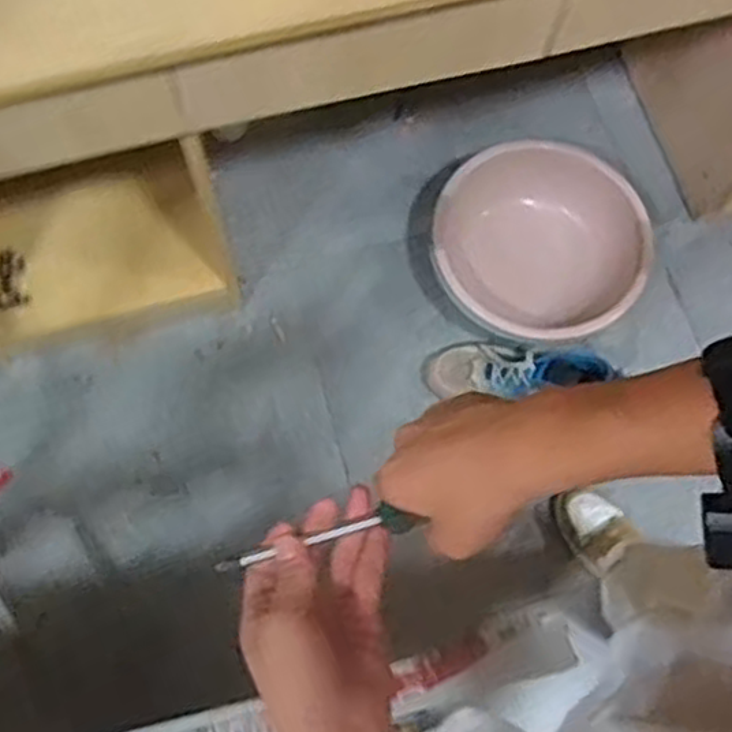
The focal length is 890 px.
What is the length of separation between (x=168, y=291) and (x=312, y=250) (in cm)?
24.1

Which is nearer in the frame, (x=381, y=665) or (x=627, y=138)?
(x=381, y=665)

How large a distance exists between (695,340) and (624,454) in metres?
1.064

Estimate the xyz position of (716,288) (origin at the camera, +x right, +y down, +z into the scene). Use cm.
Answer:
(55.5, -12.5, 145.3)

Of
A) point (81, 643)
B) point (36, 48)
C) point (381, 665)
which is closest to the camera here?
point (381, 665)

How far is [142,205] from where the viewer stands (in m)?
1.346

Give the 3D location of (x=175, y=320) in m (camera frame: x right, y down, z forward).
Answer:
(-0.302, -0.073, 1.398)

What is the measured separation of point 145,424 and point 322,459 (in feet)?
0.942

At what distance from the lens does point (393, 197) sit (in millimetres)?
1466

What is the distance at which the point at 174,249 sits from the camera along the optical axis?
1370 millimetres

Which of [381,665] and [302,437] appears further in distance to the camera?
[302,437]

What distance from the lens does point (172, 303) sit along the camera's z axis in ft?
4.570

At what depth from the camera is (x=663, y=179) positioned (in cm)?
149.1

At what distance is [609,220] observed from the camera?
4.461 feet

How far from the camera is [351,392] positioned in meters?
1.406

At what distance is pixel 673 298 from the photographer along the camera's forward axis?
1.400 metres

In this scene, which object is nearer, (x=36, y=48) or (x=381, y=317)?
(x=36, y=48)

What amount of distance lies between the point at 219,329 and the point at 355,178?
1.116ft

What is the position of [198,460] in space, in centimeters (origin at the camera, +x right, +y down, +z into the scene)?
(-25.8, 14.5, 137.5)

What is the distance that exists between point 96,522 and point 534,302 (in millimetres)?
749

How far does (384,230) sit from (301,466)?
0.405 m

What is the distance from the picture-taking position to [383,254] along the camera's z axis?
4.775 ft

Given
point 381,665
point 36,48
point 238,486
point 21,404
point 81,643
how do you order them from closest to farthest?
1. point 381,665
2. point 36,48
3. point 81,643
4. point 238,486
5. point 21,404
